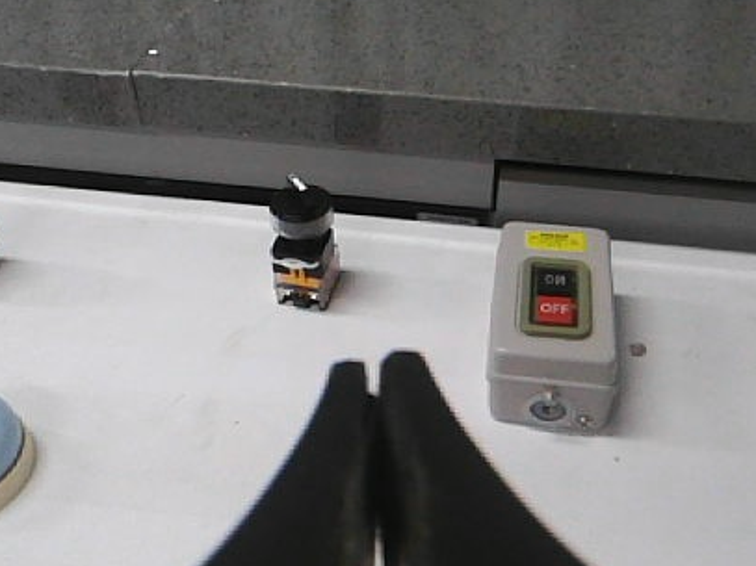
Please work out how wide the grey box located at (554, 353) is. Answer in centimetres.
5.6 centimeters

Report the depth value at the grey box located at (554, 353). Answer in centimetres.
40.4 centimeters

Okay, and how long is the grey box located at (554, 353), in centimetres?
10.3 centimeters

